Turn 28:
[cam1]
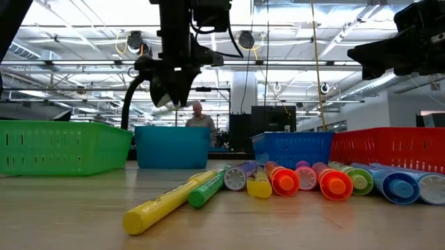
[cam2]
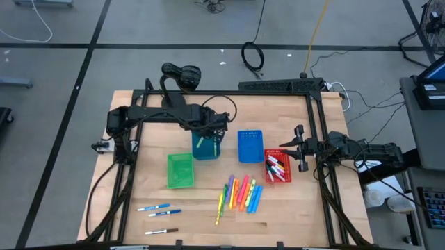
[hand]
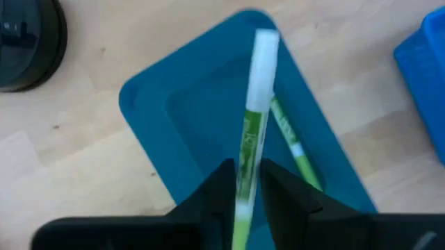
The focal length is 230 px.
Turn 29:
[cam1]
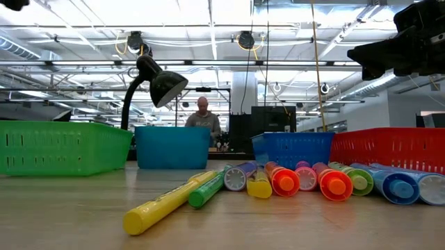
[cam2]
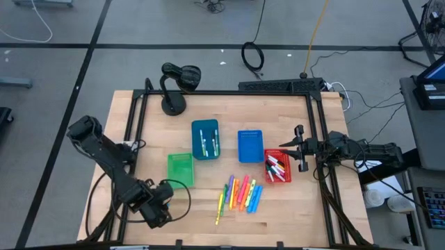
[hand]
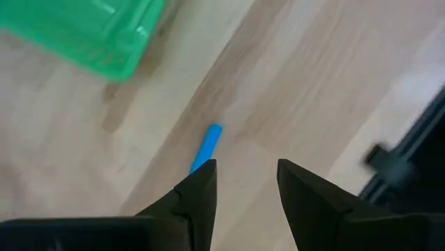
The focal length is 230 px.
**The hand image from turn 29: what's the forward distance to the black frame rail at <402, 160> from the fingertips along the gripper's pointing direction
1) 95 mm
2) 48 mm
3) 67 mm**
1

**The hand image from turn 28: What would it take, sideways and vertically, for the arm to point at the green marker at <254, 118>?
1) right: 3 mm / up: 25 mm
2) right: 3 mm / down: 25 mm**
1

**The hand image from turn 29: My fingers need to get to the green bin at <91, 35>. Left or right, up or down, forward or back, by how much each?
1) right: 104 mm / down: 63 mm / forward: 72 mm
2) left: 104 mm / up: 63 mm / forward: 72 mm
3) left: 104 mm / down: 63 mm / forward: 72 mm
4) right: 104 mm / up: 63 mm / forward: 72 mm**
2

